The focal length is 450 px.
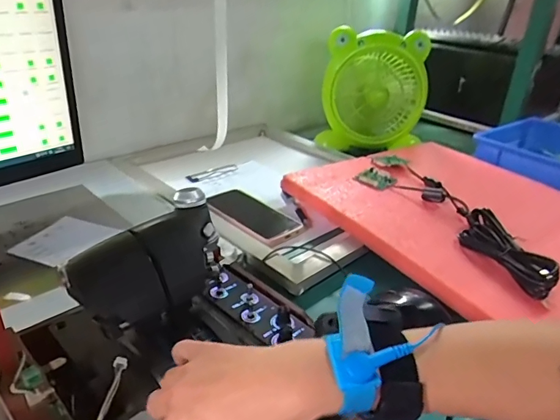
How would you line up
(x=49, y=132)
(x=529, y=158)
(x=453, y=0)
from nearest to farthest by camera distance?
1. (x=49, y=132)
2. (x=529, y=158)
3. (x=453, y=0)

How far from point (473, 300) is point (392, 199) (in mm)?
232

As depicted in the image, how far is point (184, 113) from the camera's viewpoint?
0.924 m

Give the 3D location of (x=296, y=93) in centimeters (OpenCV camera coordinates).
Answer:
(4.7, -32.3, 125.6)

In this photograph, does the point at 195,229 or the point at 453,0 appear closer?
the point at 195,229

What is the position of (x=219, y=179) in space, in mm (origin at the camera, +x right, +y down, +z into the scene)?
(-115, -59, 869)

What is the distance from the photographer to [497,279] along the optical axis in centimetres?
59.0

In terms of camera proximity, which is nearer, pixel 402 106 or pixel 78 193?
pixel 78 193

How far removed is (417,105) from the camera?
3.427 ft

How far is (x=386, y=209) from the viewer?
2.292 ft

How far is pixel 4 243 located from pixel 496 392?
609 millimetres

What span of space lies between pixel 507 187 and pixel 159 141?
28.73 inches

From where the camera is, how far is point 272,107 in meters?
1.233

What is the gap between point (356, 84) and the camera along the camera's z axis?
3.422 ft

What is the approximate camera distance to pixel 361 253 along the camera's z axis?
0.659 meters

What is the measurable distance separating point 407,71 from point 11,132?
79.9 cm

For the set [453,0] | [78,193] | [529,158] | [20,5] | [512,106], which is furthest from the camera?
[453,0]

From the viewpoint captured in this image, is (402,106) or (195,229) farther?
(402,106)

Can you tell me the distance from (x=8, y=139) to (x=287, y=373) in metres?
0.548

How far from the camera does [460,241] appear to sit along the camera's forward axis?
650 mm

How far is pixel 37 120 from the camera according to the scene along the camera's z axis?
0.639m

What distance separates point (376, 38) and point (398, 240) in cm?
53.3

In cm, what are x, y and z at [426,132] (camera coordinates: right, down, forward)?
(40.0, -21.1, 123.8)
